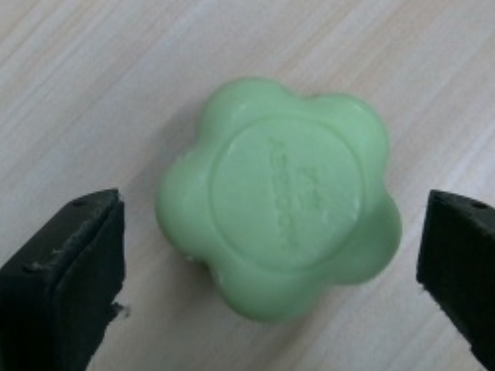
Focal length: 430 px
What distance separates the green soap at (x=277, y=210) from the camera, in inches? I'd say 4.1 in.
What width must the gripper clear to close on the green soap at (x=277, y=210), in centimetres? I'd say 5.8 cm.
